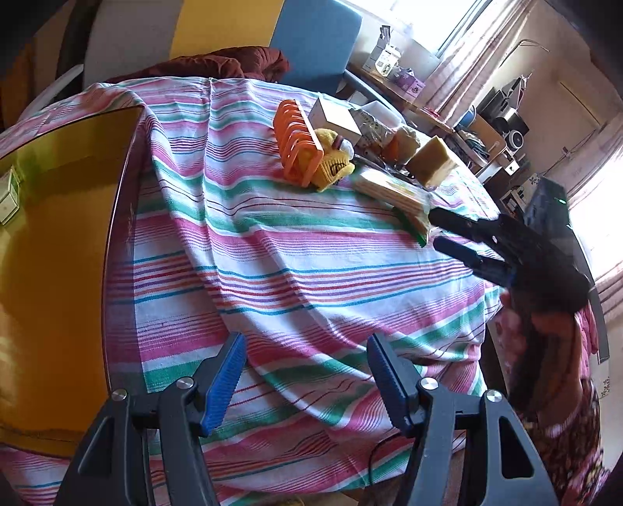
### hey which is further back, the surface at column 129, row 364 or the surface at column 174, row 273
surface at column 174, row 273

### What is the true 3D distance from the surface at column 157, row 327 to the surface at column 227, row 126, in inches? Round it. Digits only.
10

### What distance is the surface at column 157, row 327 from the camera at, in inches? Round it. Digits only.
5

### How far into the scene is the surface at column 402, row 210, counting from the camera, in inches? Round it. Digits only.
11

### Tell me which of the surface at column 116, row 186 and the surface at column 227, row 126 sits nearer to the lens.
surface at column 116, row 186

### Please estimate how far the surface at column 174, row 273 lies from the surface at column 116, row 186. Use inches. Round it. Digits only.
3

